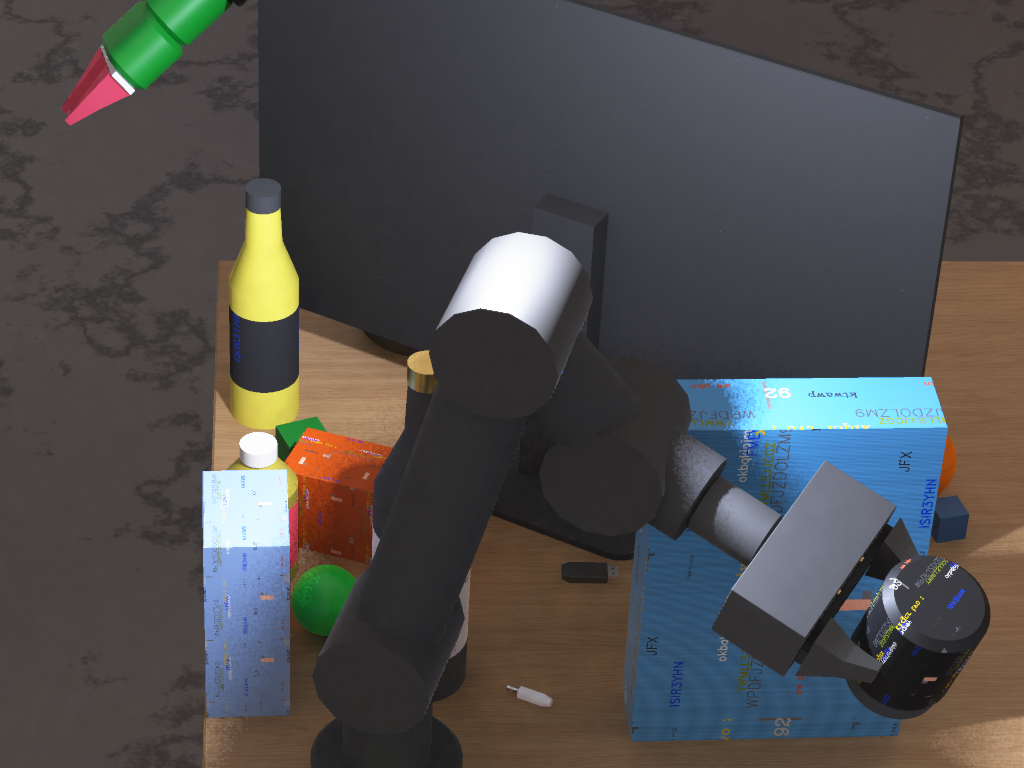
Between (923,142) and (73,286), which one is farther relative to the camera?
(73,286)

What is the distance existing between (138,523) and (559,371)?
2136mm

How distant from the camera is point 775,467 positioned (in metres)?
2.140

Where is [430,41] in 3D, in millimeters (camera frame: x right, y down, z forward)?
(-66, -275, 2382)

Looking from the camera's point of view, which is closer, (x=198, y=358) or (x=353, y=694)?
(x=353, y=694)

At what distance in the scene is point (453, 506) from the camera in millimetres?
2023

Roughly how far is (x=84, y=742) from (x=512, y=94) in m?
1.524

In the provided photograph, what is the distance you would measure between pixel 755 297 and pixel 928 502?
26.6cm

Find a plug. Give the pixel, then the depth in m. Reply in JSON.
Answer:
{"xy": [530, 695], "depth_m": 2.315}

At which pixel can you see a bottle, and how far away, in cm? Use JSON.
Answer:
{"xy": [264, 317], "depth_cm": 252.2}

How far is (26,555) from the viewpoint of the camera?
3.916 meters

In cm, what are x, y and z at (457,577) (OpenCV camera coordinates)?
(-3.8, 13.6, 207.9)

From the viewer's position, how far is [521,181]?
2.411 m

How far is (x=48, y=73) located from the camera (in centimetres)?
492.6

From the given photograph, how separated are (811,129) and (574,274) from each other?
1.168ft

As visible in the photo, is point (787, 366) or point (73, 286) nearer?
point (787, 366)

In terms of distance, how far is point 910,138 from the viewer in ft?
7.241

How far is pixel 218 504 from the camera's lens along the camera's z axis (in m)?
2.232

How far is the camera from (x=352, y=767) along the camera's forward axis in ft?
7.209
